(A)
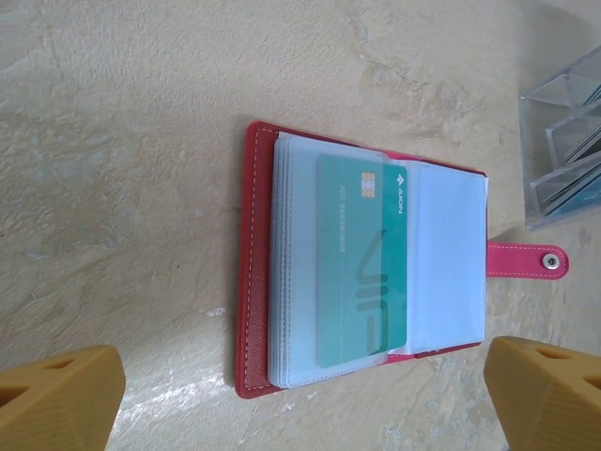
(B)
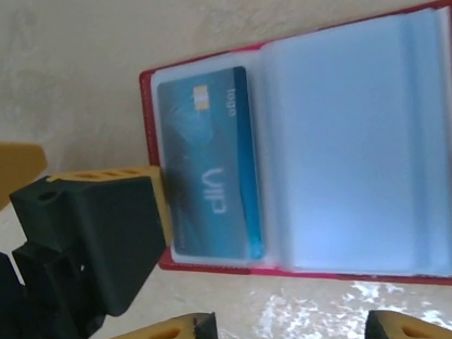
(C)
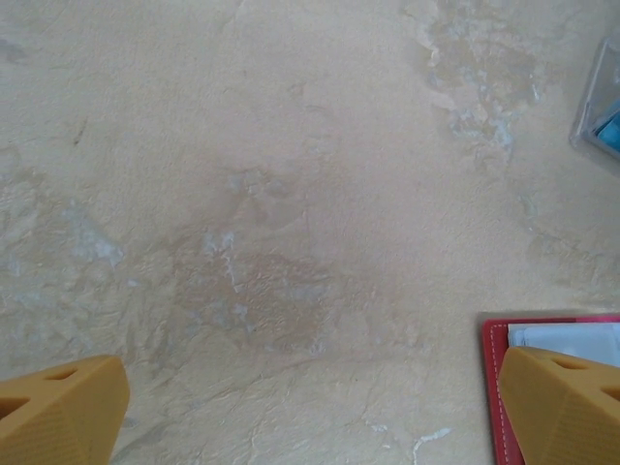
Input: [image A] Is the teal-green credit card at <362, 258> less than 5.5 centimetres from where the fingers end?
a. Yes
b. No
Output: b.
